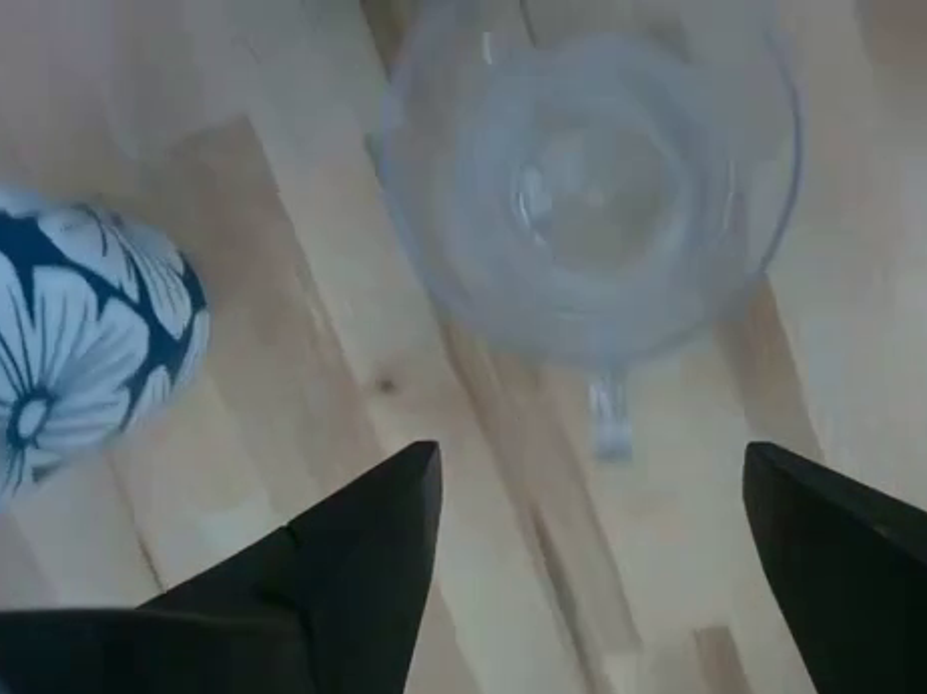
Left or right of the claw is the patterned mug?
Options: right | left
left
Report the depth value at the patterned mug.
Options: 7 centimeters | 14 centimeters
14 centimeters
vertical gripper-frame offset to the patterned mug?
2 centimeters up
